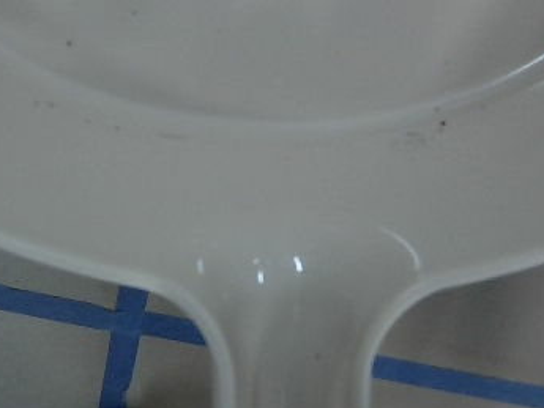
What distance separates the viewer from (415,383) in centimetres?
25.5

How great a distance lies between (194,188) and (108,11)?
0.169 feet

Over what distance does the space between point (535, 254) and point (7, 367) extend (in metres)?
0.18

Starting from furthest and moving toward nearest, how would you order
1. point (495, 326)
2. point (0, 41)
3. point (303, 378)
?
point (495, 326) > point (0, 41) > point (303, 378)

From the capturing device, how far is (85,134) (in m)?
0.16

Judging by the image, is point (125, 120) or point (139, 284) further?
point (125, 120)

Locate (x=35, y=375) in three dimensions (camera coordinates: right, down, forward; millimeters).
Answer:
(-83, 60, 249)

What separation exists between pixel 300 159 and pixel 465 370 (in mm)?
124

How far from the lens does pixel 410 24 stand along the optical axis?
0.18m

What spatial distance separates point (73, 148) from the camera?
0.523ft

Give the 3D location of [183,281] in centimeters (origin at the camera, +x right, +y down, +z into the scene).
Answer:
(-1.7, 1.5, 14.1)

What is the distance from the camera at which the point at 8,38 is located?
0.559 ft

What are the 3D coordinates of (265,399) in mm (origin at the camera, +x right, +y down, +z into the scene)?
(-1, 38, 141)

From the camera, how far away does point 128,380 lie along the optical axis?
0.25 meters

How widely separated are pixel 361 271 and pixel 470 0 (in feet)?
0.24

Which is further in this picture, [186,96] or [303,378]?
[186,96]

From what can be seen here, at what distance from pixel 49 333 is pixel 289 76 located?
125mm

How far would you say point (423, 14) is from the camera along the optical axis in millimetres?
179

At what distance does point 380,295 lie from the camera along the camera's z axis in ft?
0.48

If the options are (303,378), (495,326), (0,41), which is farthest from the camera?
(495,326)

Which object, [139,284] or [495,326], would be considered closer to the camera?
[139,284]

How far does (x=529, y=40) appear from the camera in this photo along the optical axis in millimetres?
178
